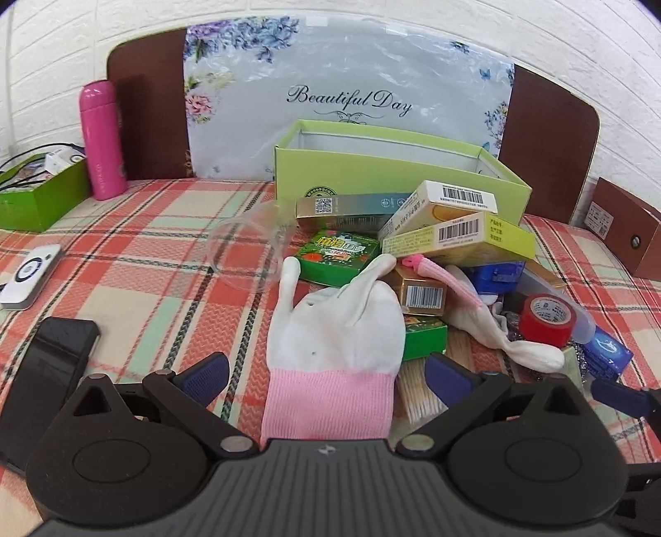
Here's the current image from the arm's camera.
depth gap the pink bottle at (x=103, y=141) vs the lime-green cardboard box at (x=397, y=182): 0.06m
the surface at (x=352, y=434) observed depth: 0.15m
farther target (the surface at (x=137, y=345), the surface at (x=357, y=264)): the surface at (x=357, y=264)
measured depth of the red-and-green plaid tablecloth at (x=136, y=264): 0.26m
